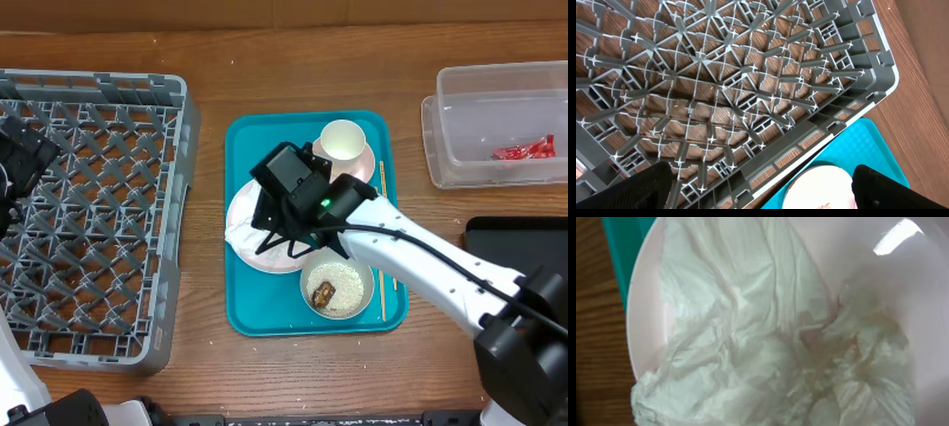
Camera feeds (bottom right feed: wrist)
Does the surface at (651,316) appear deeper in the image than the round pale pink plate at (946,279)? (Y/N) Y
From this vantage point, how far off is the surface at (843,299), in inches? 6.4 inches
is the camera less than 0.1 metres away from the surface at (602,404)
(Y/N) N
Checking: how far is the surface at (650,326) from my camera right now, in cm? 19.0 centimetres
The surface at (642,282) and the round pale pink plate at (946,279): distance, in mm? 149 millimetres
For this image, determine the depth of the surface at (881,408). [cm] 15.3 centimetres
